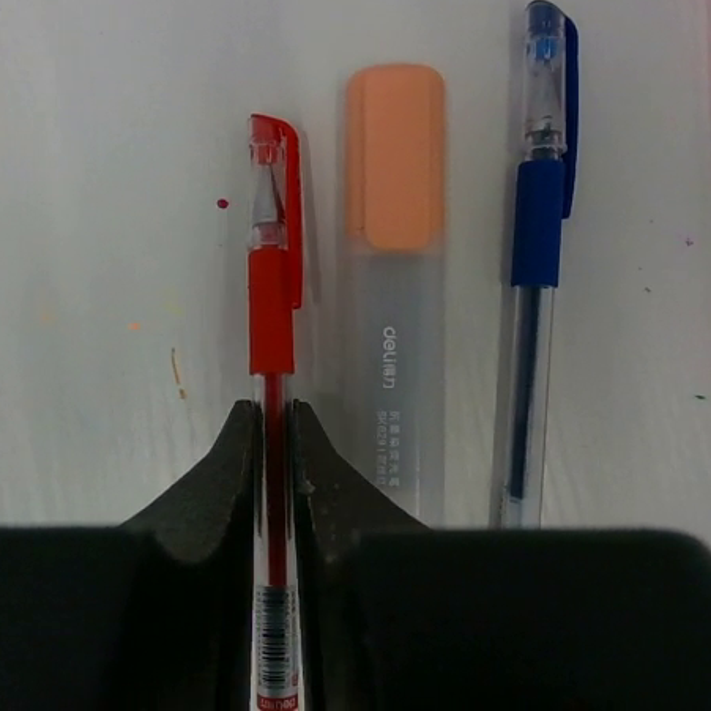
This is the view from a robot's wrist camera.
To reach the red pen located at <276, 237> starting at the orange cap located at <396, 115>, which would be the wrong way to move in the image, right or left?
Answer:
right
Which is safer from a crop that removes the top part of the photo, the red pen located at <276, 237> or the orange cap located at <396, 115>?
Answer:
the red pen
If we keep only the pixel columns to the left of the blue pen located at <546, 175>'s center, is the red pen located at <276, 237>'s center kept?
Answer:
yes
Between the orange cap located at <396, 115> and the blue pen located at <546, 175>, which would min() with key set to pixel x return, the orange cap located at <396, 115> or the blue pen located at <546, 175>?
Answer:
the orange cap
